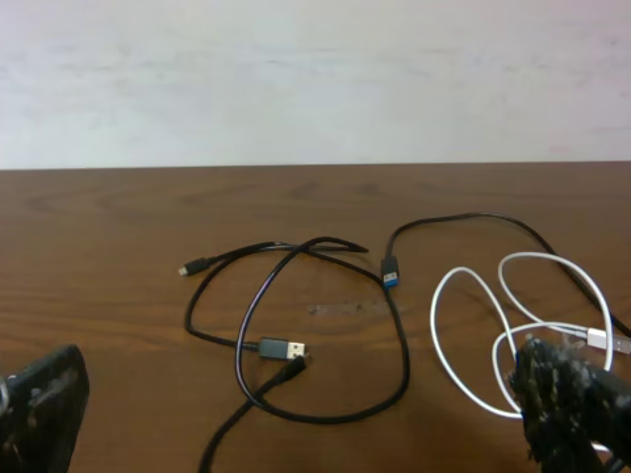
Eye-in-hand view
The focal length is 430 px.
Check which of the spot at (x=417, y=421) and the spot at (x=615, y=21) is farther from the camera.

The spot at (x=615, y=21).

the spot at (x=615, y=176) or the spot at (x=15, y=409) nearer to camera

The spot at (x=15, y=409).

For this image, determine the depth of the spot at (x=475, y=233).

46.1 cm.

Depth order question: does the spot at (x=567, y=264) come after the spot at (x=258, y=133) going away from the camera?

No.

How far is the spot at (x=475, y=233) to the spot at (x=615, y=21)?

32.4 cm.

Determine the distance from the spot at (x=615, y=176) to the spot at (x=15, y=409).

69.8 cm.

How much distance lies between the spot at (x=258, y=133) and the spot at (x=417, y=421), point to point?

42.6 cm.

